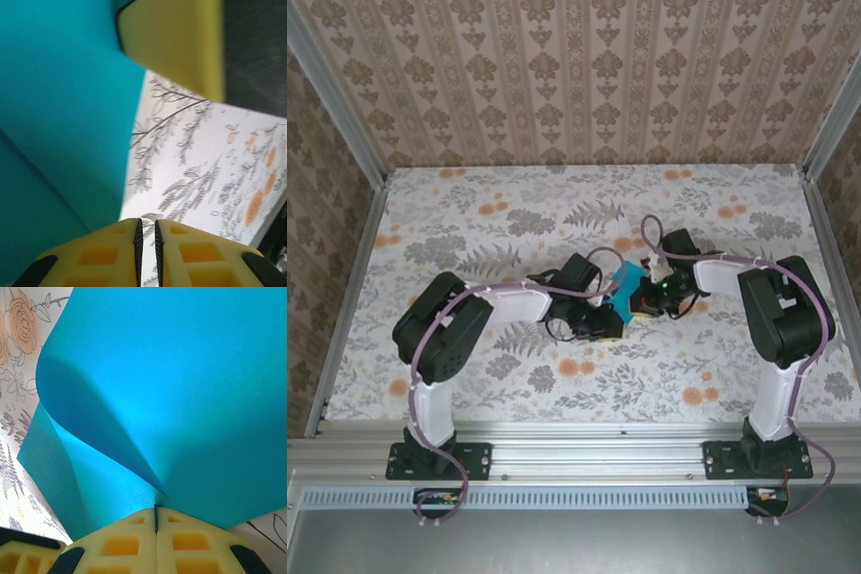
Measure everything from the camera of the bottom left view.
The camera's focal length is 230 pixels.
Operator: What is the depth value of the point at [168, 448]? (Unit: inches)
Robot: 3.1
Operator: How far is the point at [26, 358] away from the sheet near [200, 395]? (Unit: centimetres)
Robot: 10.5
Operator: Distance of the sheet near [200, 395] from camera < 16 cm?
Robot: yes
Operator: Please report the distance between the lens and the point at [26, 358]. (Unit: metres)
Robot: 0.128
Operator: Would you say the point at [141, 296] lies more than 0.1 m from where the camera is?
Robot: no
